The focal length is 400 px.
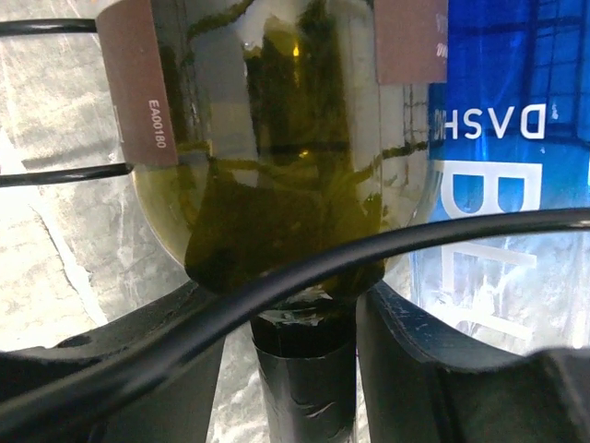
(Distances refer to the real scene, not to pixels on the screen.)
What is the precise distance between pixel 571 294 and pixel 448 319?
0.131 ft

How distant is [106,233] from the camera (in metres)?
0.135

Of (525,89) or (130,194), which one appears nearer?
(525,89)

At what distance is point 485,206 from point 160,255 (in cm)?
10.9

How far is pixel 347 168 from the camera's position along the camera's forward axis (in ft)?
0.249

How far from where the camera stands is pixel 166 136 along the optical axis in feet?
0.237

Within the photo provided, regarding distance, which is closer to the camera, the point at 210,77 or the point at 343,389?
the point at 210,77

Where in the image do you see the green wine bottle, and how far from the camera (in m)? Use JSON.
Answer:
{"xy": [287, 185], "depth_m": 0.075}

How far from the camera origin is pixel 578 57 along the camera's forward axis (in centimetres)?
9.0

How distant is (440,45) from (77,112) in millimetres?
106

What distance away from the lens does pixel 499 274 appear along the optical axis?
0.384 ft

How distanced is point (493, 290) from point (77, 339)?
0.365ft

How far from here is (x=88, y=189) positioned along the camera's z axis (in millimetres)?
130

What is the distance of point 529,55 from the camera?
96 mm

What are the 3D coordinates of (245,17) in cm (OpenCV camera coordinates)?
(-0.8, -3.3, 6.4)

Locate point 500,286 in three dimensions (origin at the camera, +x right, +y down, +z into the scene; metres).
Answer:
(0.062, 0.020, 0.118)

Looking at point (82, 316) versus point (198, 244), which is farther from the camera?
point (82, 316)

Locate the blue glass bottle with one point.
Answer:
(517,138)

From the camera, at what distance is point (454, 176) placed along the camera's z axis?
119mm
